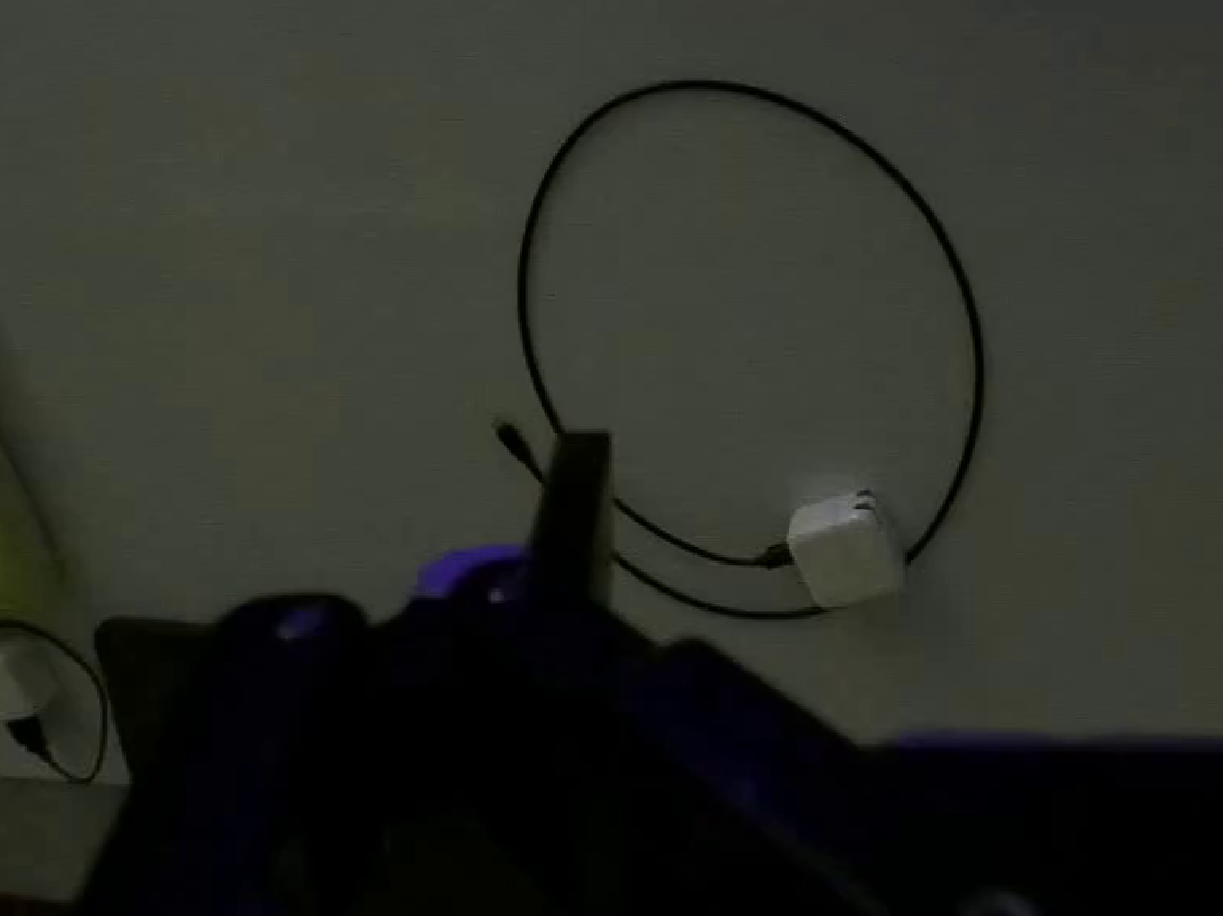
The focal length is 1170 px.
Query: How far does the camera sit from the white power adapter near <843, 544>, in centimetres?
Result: 55.0 cm
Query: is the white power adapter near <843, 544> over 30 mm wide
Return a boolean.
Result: true
